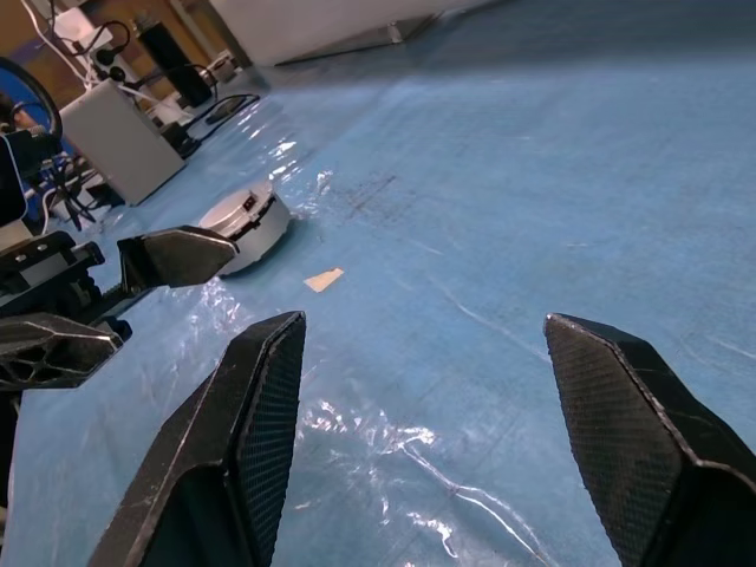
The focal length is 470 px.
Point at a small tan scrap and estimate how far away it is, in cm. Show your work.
Position in the image: (320, 279)
Opposite edges: (310, 286), (343, 273)
Apparent size = √((343 − 310)² + (286 − 273)²) = 35 px
Physical size ≈ 2.7 cm
Distance = focal length × physical size ÷ apparent size = 470 × 2.7 ÷ 35 = 36.3 cm
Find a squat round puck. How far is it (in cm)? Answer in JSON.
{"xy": [247, 225], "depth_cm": 39.1}
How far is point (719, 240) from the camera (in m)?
0.21
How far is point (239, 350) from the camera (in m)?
0.08
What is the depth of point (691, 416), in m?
0.06
